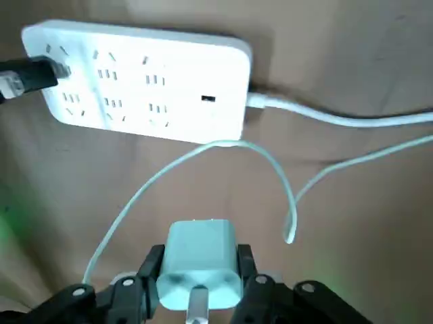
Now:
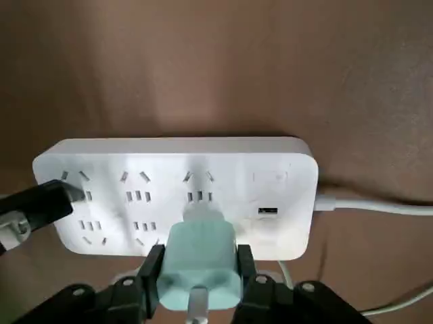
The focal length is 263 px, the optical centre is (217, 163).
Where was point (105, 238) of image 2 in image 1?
[83, 111]
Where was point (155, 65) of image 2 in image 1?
out of view
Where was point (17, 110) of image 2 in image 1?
out of view
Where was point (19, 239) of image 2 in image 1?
[14, 93]
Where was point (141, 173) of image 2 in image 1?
[109, 54]
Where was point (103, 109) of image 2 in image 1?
out of view
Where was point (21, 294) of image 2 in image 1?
[23, 161]
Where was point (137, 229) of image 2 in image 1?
[107, 104]
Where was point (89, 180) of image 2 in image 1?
[68, 56]
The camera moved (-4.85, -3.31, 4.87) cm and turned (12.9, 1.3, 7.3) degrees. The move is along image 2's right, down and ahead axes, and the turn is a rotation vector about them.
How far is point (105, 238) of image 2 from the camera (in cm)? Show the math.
Same point in image 1: (83, 111)
Lens distortion: small
With the camera's turn undone = (83, 111) rotated by (-12.9, -1.3, -7.3) degrees = (75, 188)
Disparity in y = 188 − 238 = -50 px
Pixels from centre = 188 − 163 = 25 px
Depth = (focal length × move down − pixels from centre × move ahead) ÷ disparity = (263 × (-3.31) − 25 × 4.87) ÷ (-50) = (-870.53 − 121.75) ÷ (-50) = -992.28 ÷ (-50) = 19.8 cm
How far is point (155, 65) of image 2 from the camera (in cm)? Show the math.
Same point in image 1: out of view, so can't triangulate
Depth by eye ≈ 16.1 cm
